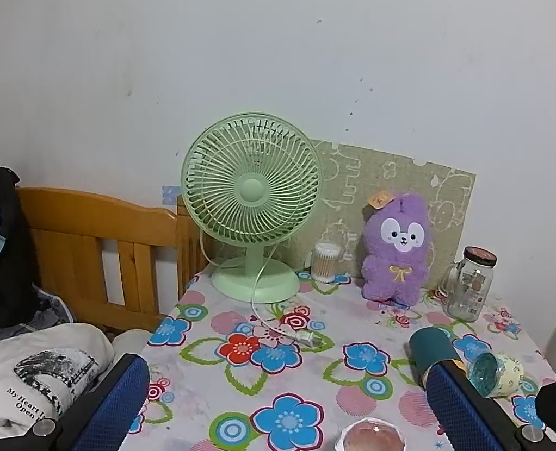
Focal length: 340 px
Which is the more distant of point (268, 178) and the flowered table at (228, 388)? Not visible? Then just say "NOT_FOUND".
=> Point (268, 178)
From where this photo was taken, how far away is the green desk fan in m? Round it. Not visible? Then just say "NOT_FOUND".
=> 0.49 m
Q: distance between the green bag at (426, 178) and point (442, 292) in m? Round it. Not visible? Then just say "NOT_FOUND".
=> NOT_FOUND
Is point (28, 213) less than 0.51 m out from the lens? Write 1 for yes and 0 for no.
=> 0
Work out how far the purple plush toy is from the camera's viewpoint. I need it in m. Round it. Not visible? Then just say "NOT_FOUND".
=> 0.61 m
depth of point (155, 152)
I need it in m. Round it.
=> 0.71 m
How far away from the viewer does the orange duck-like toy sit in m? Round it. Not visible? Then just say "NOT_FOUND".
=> NOT_FOUND
